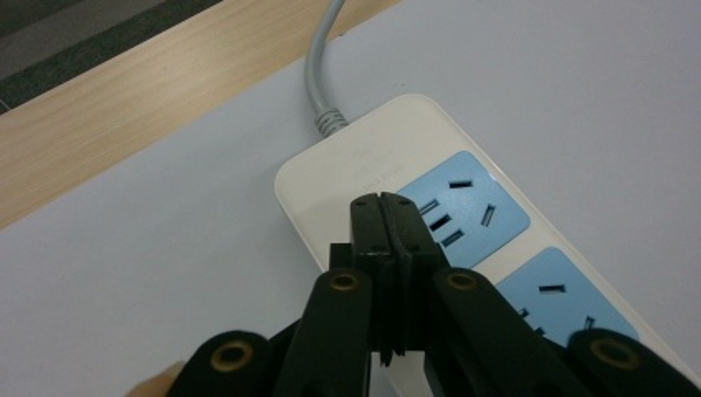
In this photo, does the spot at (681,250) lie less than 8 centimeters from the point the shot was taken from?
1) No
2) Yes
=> 1)
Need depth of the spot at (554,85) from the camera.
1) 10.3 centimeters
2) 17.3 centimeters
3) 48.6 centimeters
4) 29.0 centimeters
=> 2)
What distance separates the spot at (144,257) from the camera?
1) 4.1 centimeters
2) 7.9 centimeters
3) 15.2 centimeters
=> 3)
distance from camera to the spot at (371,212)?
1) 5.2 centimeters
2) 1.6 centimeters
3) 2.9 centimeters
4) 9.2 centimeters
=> 4)
